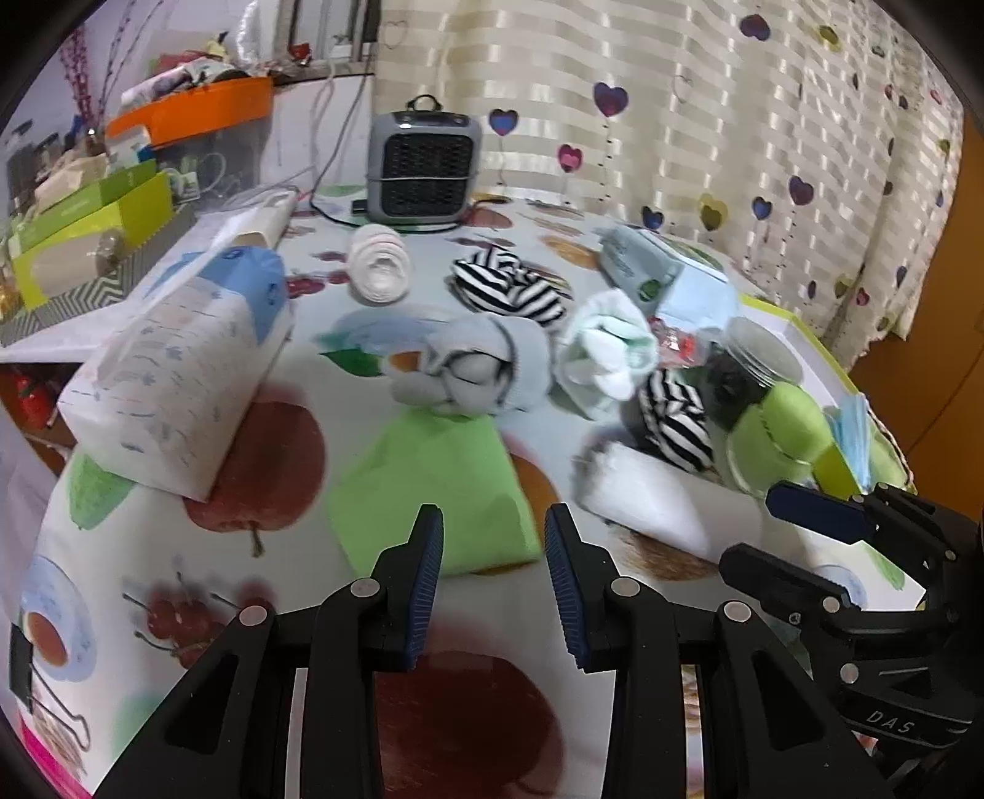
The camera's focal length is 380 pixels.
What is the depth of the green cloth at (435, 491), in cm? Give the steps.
True size ≈ 8.6 cm
Edge pixels: (327, 510), (516, 477)
Size in the image = sqrt((516 - 327)^2 + (510 - 477)^2) = 192 px
Depth = focal length * true size / size in the image = 380 * 8.6 / 192 = 17.0 cm
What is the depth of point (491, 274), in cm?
25.5
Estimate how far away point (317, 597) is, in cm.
12.7
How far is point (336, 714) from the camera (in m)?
0.04
